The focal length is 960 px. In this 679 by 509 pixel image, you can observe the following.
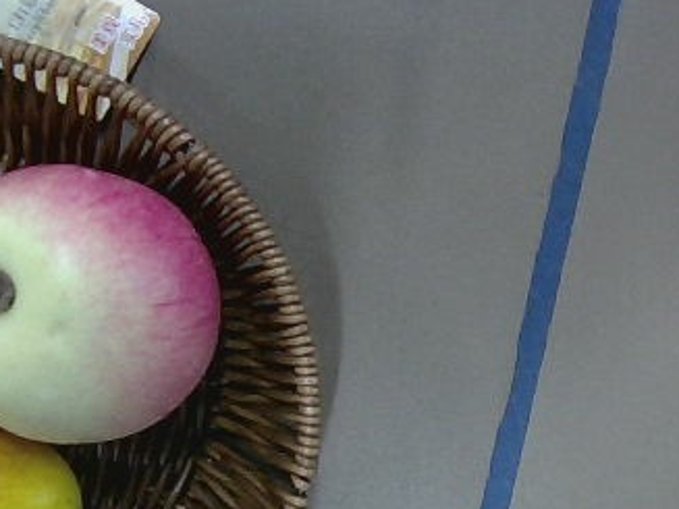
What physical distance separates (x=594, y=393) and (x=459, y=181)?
0.291ft

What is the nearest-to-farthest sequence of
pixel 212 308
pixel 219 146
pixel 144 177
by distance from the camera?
pixel 212 308, pixel 144 177, pixel 219 146

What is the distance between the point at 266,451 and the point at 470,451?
0.241ft

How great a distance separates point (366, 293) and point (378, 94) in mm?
69

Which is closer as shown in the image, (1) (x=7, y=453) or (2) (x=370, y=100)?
(1) (x=7, y=453)

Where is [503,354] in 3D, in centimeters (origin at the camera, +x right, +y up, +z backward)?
(5.7, -3.5, -33.2)

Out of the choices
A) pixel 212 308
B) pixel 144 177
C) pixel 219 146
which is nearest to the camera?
pixel 212 308

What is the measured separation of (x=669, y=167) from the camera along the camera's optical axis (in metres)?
0.324

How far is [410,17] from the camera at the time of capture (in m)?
0.330

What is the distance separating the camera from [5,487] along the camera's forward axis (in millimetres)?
300

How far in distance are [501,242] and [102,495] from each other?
0.537ft

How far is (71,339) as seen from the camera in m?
0.259

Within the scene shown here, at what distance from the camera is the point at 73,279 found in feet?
0.855

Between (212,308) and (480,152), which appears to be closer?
(212,308)

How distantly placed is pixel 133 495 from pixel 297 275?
0.095 metres

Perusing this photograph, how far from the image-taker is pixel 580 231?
32.8 cm

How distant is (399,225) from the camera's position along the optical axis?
1.095 ft

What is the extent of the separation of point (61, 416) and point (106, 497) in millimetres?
81

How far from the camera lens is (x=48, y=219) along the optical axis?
0.267 metres

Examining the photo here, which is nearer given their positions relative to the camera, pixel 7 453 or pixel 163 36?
pixel 7 453

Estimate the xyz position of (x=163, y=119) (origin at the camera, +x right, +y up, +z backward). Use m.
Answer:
(-0.052, 0.040, -0.296)

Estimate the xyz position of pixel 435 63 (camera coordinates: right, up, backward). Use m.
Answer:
(0.033, 0.065, -0.330)

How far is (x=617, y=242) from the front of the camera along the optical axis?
32.7 centimetres
